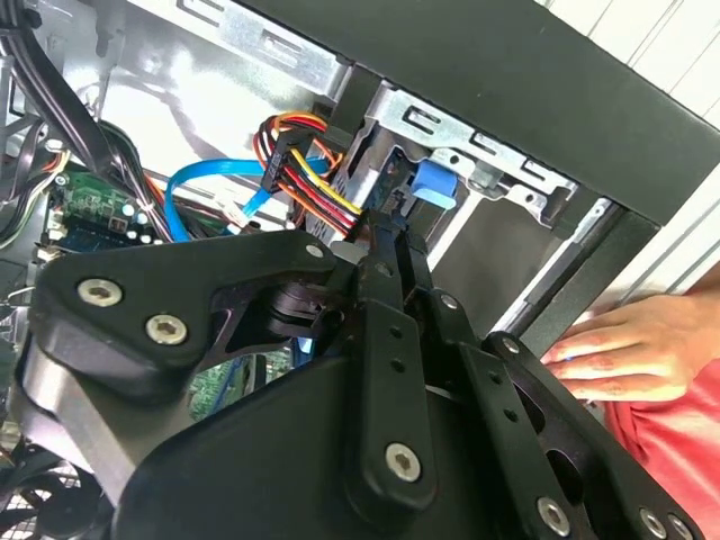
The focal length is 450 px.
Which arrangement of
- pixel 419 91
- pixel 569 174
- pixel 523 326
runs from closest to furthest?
pixel 419 91
pixel 569 174
pixel 523 326

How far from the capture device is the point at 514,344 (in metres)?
0.121

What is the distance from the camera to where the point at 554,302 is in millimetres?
182

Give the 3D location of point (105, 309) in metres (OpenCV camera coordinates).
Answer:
(-0.038, 0.006, 0.067)

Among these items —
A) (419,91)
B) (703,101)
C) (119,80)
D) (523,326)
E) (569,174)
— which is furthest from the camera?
(703,101)

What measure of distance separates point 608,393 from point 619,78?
0.337 metres

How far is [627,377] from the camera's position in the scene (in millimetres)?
388

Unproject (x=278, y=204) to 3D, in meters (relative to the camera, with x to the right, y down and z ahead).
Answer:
(-0.058, -0.047, 0.328)

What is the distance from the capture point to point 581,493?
0.090 meters

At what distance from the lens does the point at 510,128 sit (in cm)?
14.0

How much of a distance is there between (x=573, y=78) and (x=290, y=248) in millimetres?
100

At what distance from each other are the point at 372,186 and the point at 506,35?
0.069 m

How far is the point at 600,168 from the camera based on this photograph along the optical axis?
15.1 cm

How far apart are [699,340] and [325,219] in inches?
15.96

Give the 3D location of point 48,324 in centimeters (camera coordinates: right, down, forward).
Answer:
(-4.5, 0.8, 6.4)

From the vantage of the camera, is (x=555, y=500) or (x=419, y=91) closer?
(x=555, y=500)

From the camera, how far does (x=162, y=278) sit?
78 millimetres

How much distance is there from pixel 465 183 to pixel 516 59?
4.9 cm

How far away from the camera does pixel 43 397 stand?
0.070 meters

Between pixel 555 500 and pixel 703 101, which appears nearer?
pixel 555 500

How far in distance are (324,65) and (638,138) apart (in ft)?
0.346

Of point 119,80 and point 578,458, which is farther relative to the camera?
point 119,80

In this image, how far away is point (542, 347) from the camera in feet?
0.639
